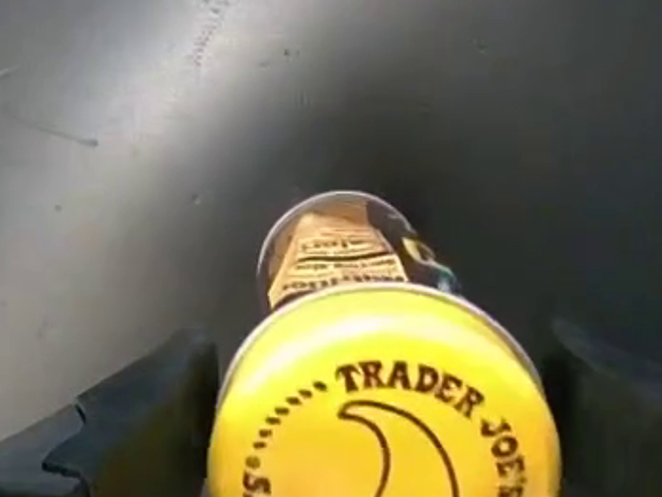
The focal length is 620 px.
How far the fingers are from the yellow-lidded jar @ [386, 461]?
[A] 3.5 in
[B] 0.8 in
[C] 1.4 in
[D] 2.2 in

C

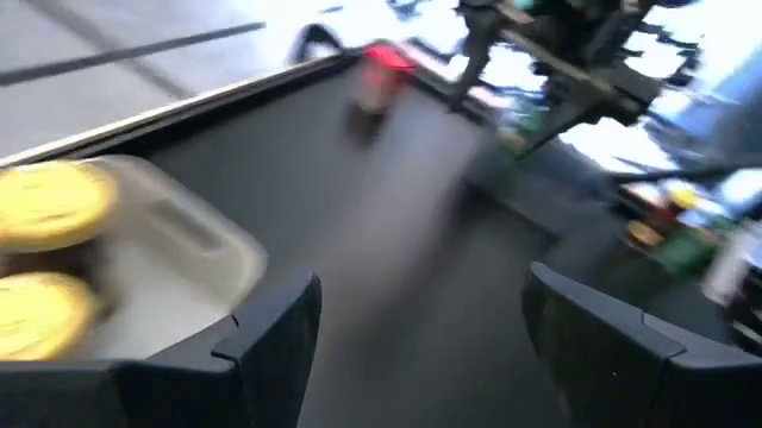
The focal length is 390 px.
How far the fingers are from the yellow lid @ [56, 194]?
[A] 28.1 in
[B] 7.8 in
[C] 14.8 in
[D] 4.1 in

B

